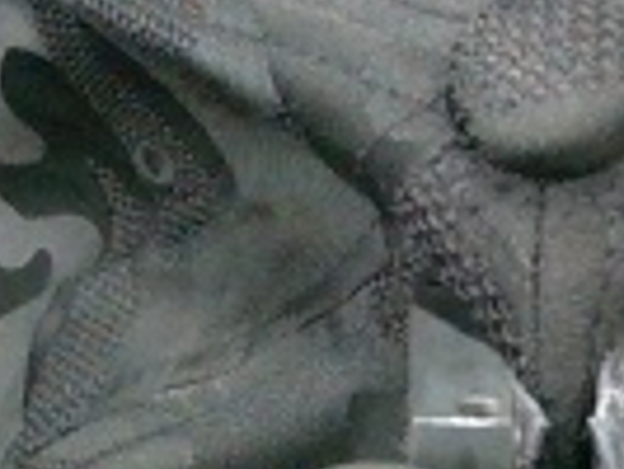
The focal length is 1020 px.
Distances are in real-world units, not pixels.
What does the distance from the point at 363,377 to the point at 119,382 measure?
4.0 centimetres

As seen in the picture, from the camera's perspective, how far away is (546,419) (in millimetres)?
86

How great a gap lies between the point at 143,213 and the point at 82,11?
2.7cm

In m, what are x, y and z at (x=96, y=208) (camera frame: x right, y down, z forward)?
(-0.028, -0.003, 0.141)

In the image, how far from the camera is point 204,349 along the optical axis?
4.81 inches

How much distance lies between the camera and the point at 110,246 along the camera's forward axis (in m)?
0.14

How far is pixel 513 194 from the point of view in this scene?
0.09 meters

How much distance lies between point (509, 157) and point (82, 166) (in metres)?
0.07

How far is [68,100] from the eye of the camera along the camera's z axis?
0.437 feet

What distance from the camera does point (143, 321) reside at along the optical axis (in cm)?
13.1

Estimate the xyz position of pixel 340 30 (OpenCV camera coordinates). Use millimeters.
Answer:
(3, -20, 102)

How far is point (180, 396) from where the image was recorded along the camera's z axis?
11.9 centimetres

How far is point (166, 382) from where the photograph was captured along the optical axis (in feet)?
0.40

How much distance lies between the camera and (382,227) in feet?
0.32

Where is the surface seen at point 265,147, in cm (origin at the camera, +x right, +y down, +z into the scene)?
(-0.5, -0.9, 11.0)
